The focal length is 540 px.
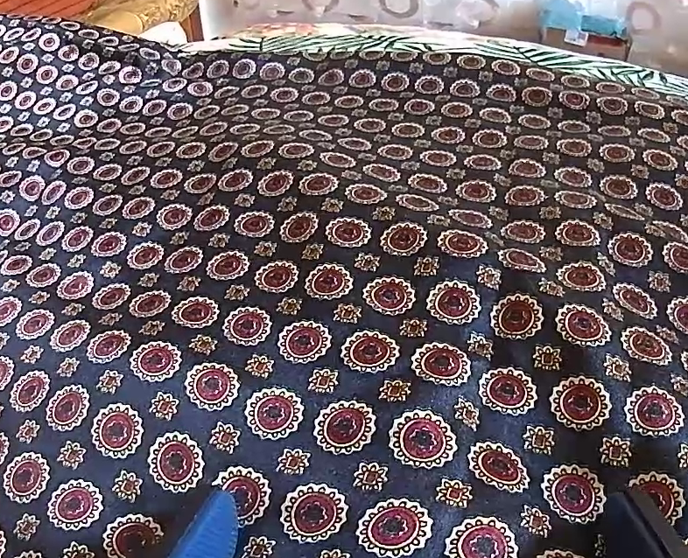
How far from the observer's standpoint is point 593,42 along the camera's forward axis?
1503 millimetres

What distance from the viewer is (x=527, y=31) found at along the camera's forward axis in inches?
69.01

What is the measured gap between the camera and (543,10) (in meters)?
1.682

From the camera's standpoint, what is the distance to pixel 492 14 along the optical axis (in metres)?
1.762

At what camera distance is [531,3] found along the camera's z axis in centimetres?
168.7

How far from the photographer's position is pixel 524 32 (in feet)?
5.771

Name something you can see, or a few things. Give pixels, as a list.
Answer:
- garment [424,279]
